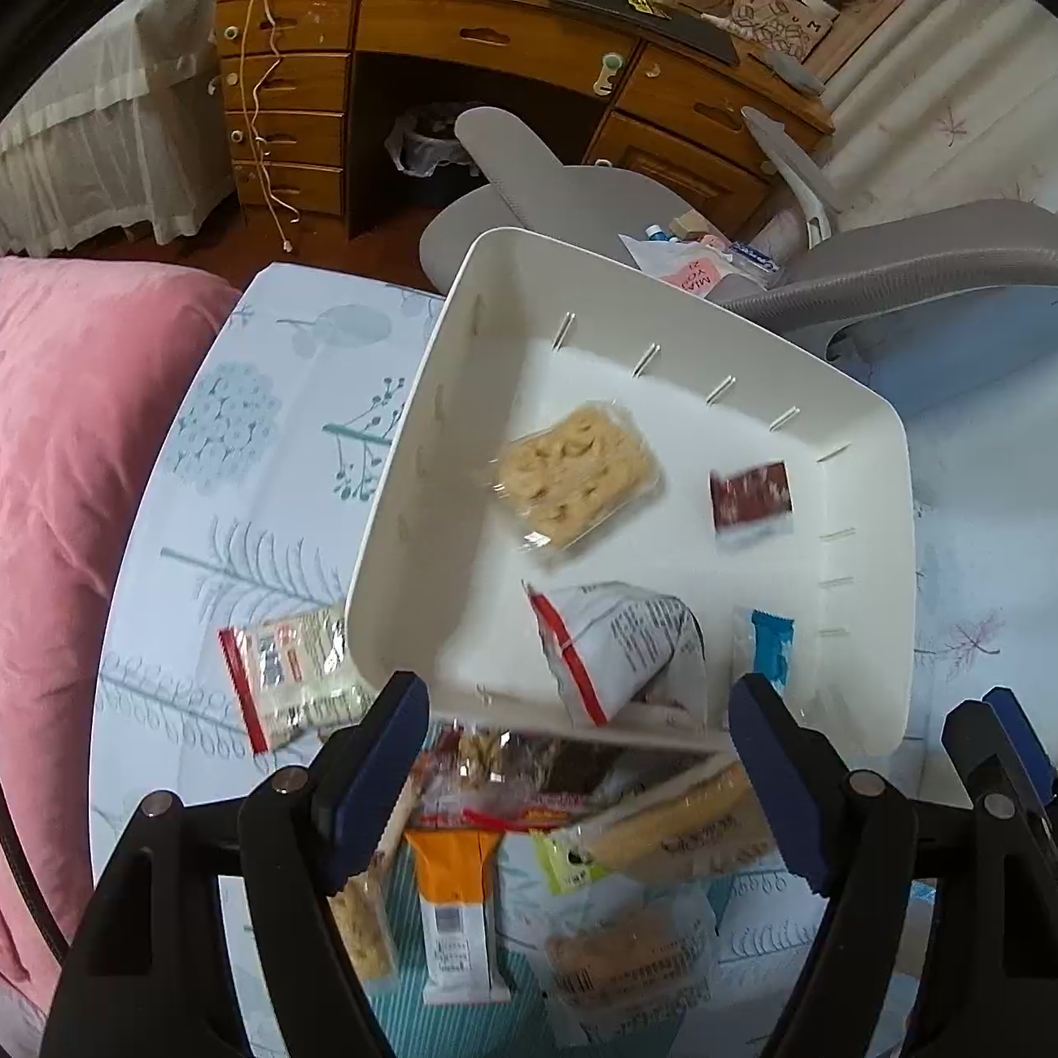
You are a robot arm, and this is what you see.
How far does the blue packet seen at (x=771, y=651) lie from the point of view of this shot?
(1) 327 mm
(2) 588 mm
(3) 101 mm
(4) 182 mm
(1)
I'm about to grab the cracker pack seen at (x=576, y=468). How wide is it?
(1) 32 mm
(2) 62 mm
(2)
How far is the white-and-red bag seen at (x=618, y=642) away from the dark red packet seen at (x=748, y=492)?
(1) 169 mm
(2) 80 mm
(1)
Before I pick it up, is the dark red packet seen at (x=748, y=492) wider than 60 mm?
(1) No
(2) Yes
(1)
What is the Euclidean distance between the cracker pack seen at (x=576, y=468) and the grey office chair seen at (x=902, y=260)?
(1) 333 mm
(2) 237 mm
(2)
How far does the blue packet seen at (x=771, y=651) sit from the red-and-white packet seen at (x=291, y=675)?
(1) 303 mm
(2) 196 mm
(1)
